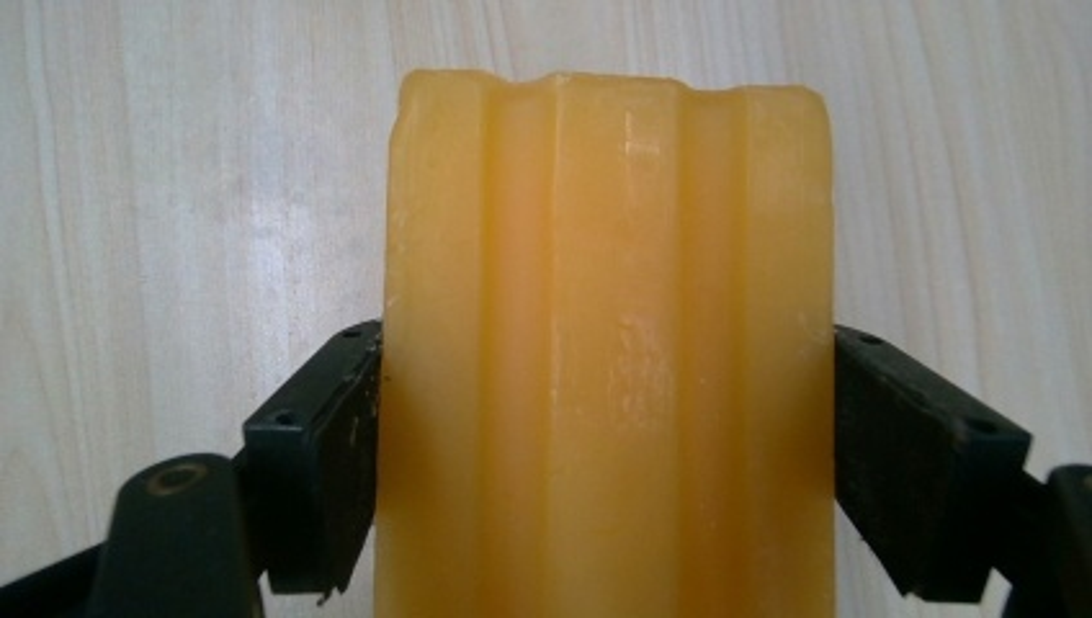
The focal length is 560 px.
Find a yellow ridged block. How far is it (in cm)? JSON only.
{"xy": [609, 413], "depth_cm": 8.0}
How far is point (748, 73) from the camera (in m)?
0.186
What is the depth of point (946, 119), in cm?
19.0
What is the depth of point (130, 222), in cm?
16.9
